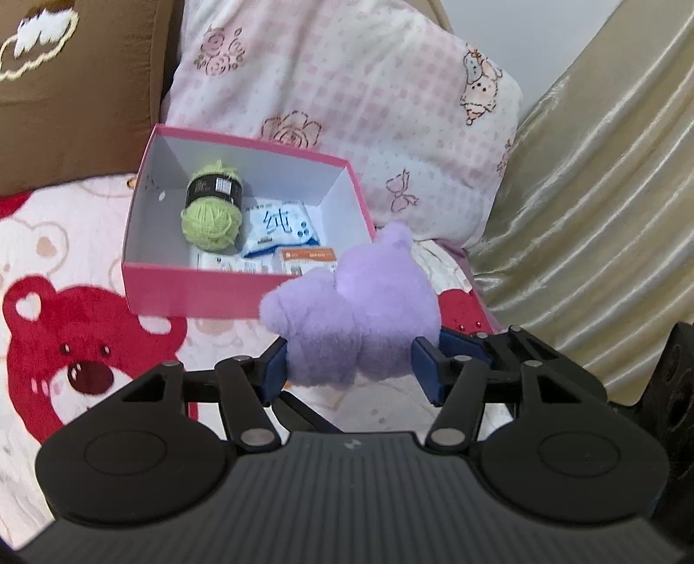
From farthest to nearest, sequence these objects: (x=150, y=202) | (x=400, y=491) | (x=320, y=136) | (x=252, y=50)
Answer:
(x=320, y=136) → (x=150, y=202) → (x=252, y=50) → (x=400, y=491)

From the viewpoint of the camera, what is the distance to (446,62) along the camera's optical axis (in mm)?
430

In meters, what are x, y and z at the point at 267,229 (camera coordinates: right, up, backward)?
(-0.112, 0.051, -0.433)

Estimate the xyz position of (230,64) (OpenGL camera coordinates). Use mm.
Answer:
(-157, 266, -345)

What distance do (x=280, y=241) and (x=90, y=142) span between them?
1.016 ft

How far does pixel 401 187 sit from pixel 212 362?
1.300ft

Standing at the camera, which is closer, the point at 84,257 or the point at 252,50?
the point at 84,257

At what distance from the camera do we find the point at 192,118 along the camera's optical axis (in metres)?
0.38

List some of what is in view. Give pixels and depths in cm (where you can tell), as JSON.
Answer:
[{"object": "gold curtain", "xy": [607, 195], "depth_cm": 62.6}, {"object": "purple plush toy", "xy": [354, 321], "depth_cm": 14.6}, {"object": "orange band", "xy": [308, 257]}, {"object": "pink box", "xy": [195, 295], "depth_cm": 29.5}, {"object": "bed", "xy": [87, 269], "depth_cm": 28.9}, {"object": "blue-and-white tissue pack", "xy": [282, 228], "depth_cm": 44.7}]

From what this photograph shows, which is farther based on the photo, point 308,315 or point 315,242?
point 315,242

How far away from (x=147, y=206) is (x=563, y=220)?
94.8 cm

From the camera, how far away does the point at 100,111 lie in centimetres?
28.5

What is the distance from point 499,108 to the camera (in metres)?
0.51

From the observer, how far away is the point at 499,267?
932 mm

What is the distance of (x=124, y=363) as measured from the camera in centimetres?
26.5

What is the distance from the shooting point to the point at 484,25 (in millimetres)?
520

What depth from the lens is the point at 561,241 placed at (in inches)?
29.22

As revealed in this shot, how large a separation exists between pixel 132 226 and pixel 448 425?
332mm
